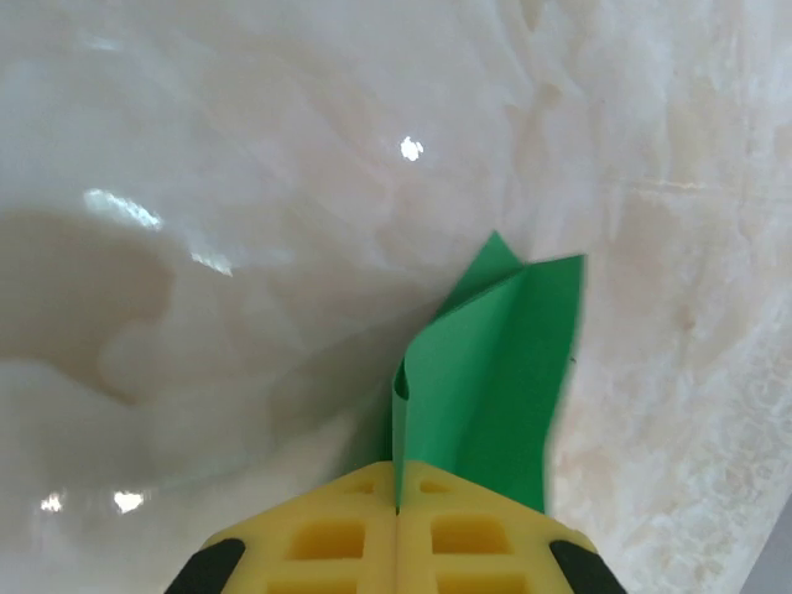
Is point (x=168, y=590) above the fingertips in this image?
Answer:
no
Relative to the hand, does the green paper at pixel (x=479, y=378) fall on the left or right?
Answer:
right
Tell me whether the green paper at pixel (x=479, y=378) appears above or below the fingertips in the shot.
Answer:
above
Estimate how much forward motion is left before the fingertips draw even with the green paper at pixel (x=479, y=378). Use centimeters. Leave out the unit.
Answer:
4.0
